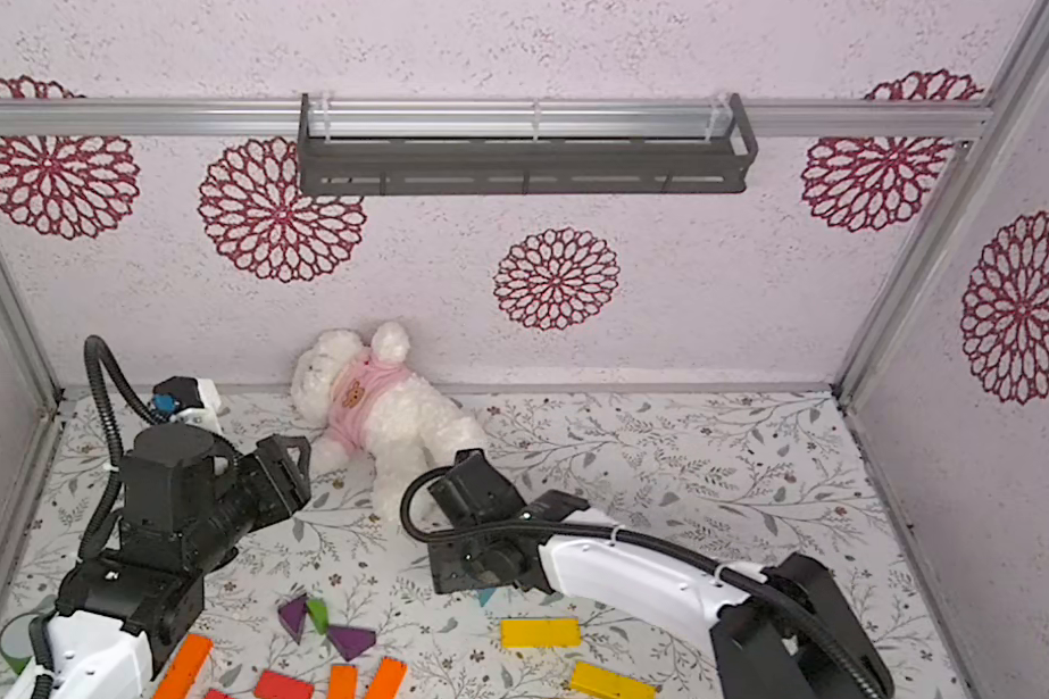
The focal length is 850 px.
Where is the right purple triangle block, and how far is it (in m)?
(349, 641), 0.977 m
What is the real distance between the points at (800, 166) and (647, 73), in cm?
23.9
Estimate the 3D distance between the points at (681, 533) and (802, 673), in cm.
56.2
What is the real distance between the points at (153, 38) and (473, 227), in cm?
42.6
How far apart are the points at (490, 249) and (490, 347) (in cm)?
16.6
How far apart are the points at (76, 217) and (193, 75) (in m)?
0.25
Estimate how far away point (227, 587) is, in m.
1.03
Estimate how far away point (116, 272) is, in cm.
111.7
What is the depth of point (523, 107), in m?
0.94
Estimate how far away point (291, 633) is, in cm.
98.2
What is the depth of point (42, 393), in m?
1.24
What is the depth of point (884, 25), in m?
0.89
